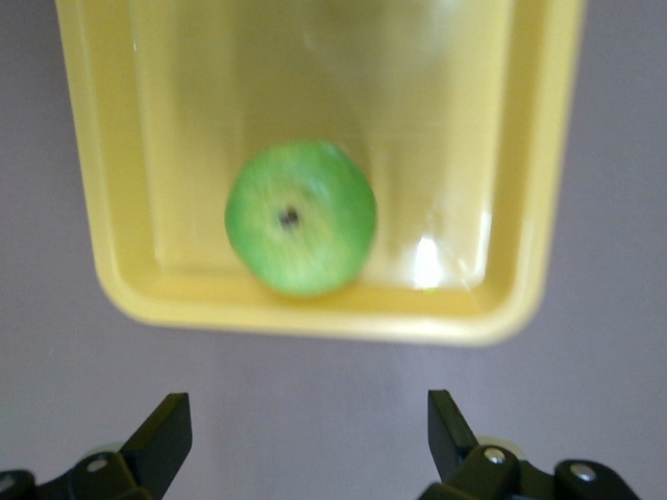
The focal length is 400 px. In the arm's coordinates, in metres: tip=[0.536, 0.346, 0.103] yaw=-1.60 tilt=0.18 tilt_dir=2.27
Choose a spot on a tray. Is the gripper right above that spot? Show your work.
Tray: pixel (313, 324)
Where the gripper would land: (333, 323)
Gap right in the picture: about -0.012 m
Gap up in the picture: about -0.001 m
Picture right, in the arm's axes = (cos(yaw), sin(yaw)) = (cos(-1.60), sin(-1.60)) = (-0.029, -1.000)
Picture up, in the arm's axes = (-sin(yaw), cos(yaw)) = (1.000, -0.029)
Move = gap right * picture right + gap up * picture up = -0.012 * (-0.029, -1.000) + (-0.001) * (1.000, -0.029) = (-0.001, 0.012) m
Goal = tip + move = (0.536, 0.346) + (-0.001, 0.012) = (0.535, 0.358) m
Length of the move = sqrt((-0.001)^2 + 0.012^2) = 0.012 m
Lined up (within 0.02 m)? 0.012 < 0.02, so yes
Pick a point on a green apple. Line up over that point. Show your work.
Green apple: pixel (300, 218)
Where the gripper would land: (333, 323)
Gap right in the picture: about -0.008 m
Gap up in the picture: about 0.069 m
Picture right, in the arm's axes = (cos(yaw), sin(yaw)) = (cos(-1.60), sin(-1.60)) = (-0.029, -1.000)
Picture up, in the arm's axes = (-sin(yaw), cos(yaw)) = (1.000, -0.029)
Move = gap right * picture right + gap up * picture up = -0.008 * (-0.029, -1.000) + 0.069 * (1.000, -0.029) = (0.069, 0.006) m
Goal = tip + move = (0.536, 0.346) + (0.069, 0.006) = (0.605, 0.352) m
Length of the move = sqrt(0.069^2 + 0.006^2) = 0.069 m
Lined up before the move (within 0.02 m)? 0.069 >= 0.02, so no
